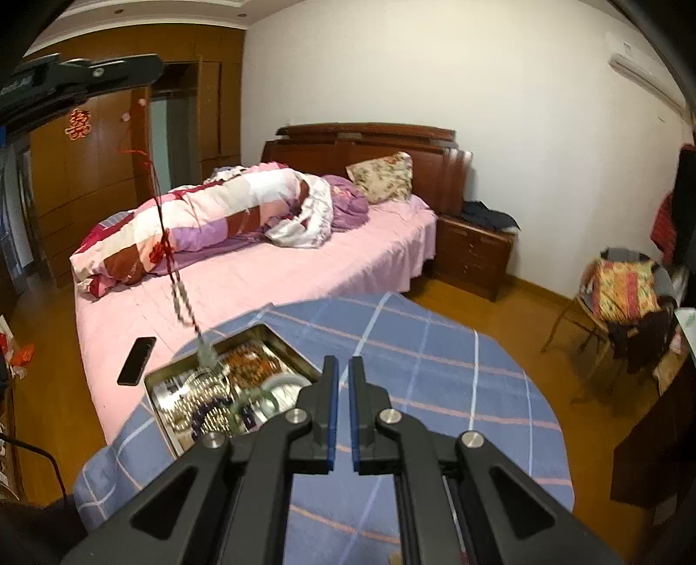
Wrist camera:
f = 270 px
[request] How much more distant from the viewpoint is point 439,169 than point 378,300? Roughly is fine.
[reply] roughly 110cm
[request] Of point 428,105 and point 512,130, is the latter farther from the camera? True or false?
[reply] false
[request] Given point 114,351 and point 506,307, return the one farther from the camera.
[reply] point 506,307
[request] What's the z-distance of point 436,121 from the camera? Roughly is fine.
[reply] roughly 161cm
